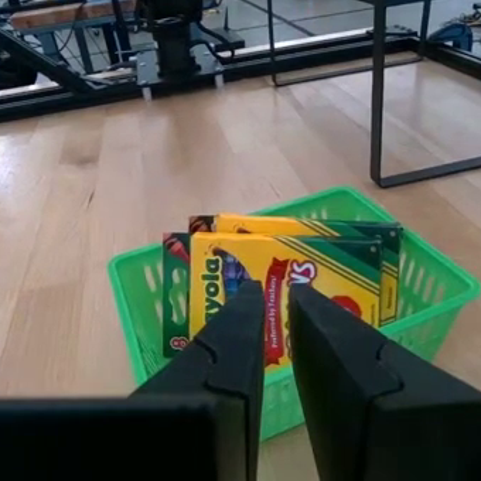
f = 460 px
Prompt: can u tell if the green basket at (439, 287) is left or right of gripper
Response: right

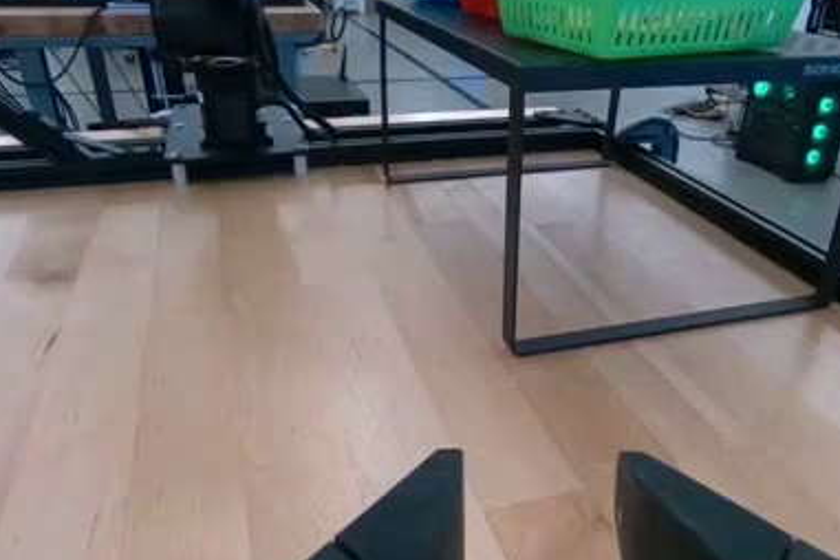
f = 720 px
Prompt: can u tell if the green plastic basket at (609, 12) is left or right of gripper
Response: right

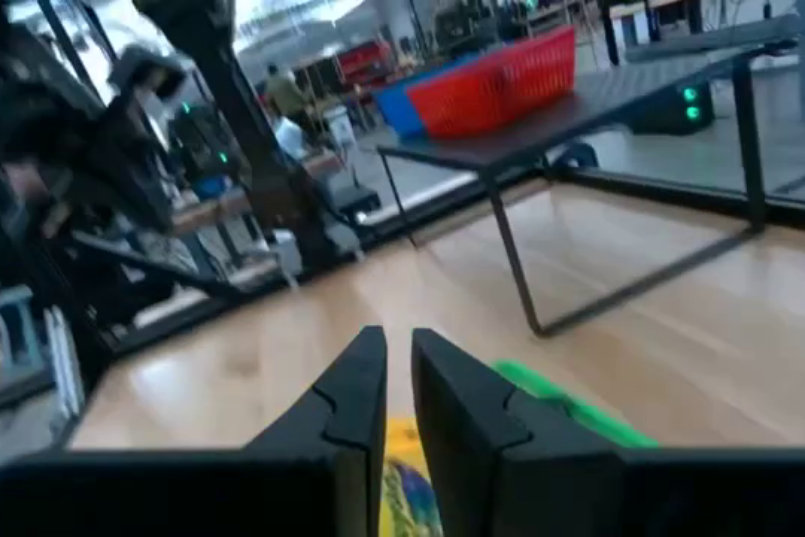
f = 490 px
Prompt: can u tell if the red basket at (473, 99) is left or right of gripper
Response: right

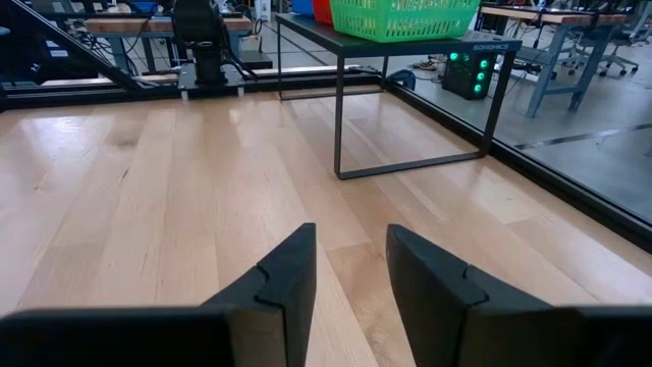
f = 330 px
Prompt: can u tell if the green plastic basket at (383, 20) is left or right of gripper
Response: right

